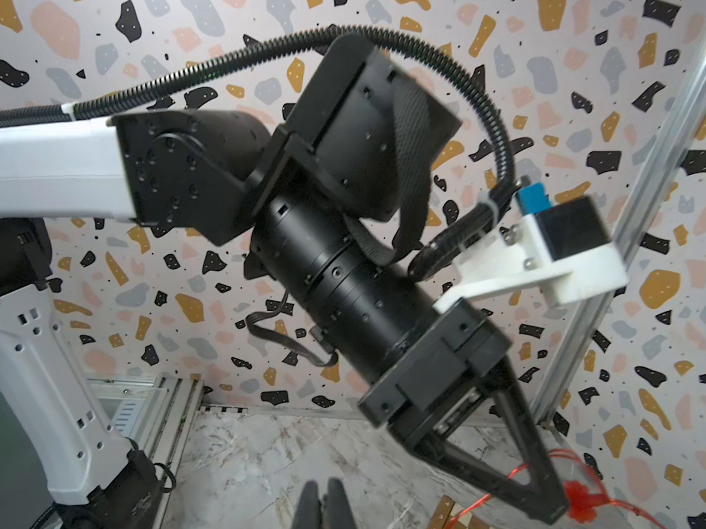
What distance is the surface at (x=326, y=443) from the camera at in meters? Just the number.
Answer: 0.633
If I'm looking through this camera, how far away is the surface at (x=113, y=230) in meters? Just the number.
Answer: 0.580
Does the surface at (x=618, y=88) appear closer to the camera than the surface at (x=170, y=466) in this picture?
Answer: no
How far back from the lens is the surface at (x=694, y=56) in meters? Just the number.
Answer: 0.618
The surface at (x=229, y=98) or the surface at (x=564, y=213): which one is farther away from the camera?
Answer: surface at (x=229, y=98)
